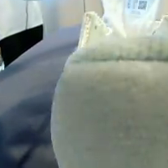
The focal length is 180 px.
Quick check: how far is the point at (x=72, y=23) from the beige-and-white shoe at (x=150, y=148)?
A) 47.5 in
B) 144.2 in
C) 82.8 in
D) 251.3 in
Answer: C)
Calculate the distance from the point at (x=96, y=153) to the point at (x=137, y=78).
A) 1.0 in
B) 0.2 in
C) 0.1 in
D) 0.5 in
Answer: A)
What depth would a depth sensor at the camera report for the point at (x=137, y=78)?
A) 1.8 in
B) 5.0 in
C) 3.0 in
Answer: A)
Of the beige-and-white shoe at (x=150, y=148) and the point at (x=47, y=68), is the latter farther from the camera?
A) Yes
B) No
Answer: A)
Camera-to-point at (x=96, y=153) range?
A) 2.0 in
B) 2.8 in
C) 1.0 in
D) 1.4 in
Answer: A)
